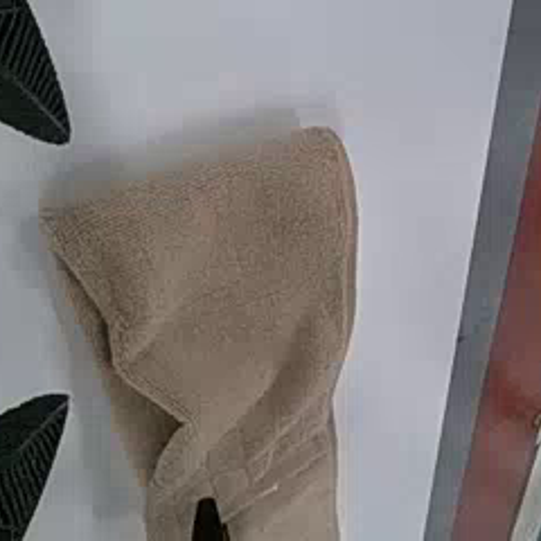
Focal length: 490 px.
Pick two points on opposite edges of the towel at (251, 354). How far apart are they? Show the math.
Real size ≈ 17.3 cm
Edges: (108, 398), (352, 324)
Size in the image = √((352 - 108)² + (398 - 324)²) = 255 px
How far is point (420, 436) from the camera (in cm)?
55.3
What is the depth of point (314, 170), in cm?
28.3
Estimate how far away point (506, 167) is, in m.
1.881
